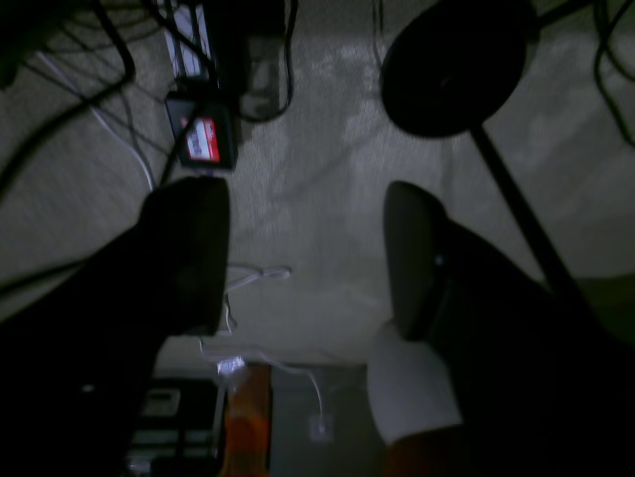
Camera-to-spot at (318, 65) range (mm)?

448 millimeters

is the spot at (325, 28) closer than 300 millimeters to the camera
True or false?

false

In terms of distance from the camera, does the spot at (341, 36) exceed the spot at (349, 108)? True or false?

false

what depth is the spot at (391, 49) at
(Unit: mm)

439 millimeters

